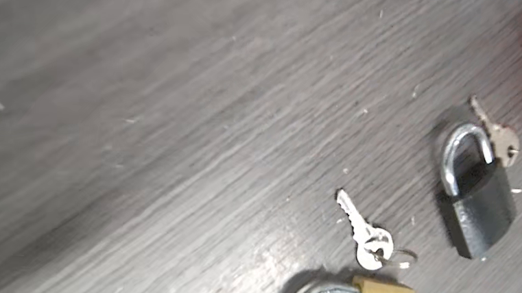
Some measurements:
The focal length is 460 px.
Operator: Which side of centre, right or left, is the only one the black padlock is present in?
Robot: Right
Operator: Cutting the print down the middle and keeping only the left piece, would you still have most of the black padlock?
Robot: No
Operator: If a scanner read this picture from top to bottom, which of the key at x=503, y=135 or the black padlock would get scanned first?
Robot: The key
Operator: In a coordinate system for this image where y increases upward, would the black padlock get a lower y value than the key at x=503, y=135?
Robot: Yes
